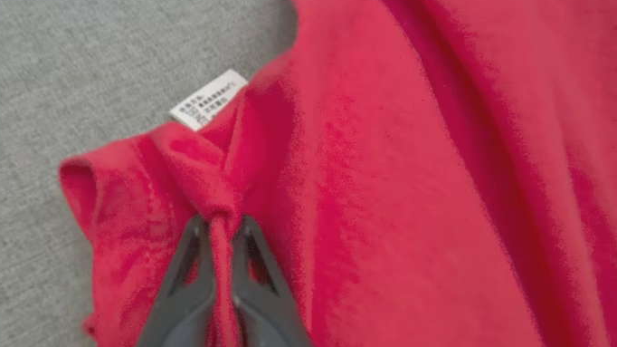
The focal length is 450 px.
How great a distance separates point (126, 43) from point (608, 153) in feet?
0.48

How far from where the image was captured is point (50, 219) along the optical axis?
102mm

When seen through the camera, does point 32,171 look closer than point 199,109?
Yes

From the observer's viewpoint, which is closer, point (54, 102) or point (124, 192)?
point (124, 192)

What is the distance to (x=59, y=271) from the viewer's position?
9.7 cm

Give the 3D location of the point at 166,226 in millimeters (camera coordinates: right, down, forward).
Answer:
(-32, 12, 99)

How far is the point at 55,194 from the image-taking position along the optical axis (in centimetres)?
10.5

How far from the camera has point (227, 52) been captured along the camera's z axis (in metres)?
0.14

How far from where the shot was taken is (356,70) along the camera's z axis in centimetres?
12.3

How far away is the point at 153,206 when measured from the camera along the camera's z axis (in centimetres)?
9.8

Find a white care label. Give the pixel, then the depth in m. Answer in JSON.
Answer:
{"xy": [209, 100], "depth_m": 0.130}

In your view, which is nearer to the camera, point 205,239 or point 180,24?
point 205,239

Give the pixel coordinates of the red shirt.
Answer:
(423, 166)

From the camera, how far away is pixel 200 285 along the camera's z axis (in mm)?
78

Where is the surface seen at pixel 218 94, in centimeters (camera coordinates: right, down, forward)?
(-2.7, -2.3, 13.2)

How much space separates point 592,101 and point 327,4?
0.09 meters

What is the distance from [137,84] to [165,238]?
2.12 inches

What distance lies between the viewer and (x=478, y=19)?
140mm

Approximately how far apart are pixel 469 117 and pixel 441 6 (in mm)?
36
